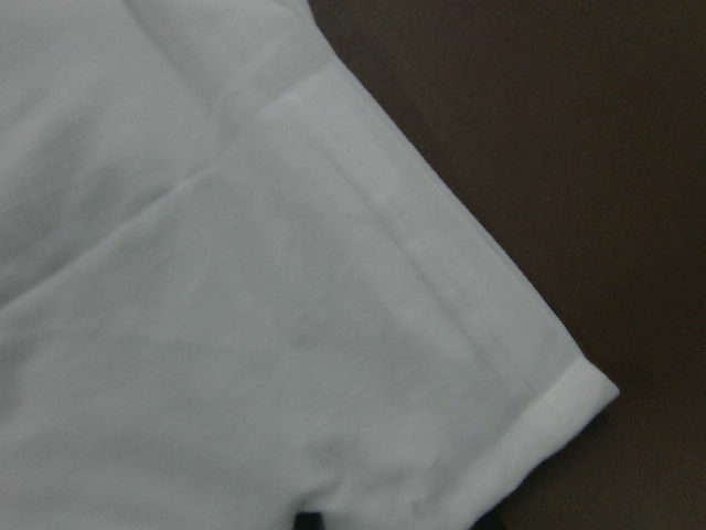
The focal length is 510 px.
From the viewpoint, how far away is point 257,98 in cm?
14.7

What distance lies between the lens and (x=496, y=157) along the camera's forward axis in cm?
15.2

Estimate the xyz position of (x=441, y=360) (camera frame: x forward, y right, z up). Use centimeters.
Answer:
(14.4, 2.5, -2.7)

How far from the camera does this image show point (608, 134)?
0.154 m

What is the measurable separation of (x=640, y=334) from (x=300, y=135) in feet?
0.378

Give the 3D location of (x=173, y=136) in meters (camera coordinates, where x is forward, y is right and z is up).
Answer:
(0.146, -0.052, 0.036)

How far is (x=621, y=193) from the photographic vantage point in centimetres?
15.3

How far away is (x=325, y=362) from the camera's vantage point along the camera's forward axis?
0.145 meters

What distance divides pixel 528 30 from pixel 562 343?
95 mm

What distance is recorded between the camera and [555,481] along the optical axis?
146 mm

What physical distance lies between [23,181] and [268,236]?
71 mm

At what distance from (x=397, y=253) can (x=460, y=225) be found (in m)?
0.021

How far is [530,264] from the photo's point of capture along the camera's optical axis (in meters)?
0.151

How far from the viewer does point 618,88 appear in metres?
0.154

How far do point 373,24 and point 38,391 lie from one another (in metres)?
0.143

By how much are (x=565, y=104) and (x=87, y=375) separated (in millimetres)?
160

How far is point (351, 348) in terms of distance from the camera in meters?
0.145

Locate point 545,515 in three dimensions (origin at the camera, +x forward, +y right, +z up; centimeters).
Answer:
(14.5, 5.5, -7.2)
